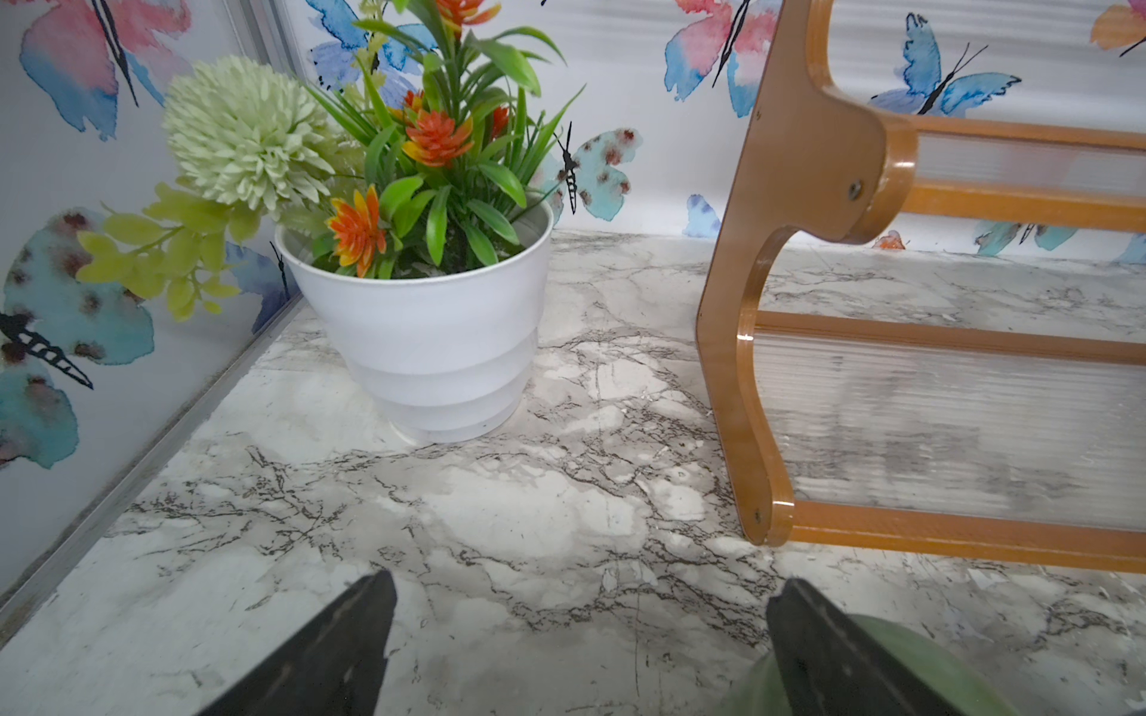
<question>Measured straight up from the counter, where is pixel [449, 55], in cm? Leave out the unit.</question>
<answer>18.1</answer>
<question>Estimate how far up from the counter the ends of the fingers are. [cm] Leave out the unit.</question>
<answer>10.0</answer>
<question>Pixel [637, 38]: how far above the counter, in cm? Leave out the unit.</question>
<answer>17.1</answer>
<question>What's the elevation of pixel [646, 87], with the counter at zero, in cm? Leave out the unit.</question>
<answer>13.6</answer>
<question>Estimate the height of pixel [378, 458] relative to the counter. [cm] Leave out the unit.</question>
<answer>0.0</answer>
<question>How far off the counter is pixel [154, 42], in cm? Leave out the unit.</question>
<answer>15.8</answer>
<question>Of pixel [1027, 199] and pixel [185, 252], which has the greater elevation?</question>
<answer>pixel [1027, 199]</answer>
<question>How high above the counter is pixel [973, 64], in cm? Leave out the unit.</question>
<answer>16.8</answer>
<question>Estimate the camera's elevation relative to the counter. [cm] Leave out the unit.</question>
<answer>20.0</answer>
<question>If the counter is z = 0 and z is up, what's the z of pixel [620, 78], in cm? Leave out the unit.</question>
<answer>14.1</answer>
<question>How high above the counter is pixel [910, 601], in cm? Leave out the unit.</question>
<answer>0.0</answer>
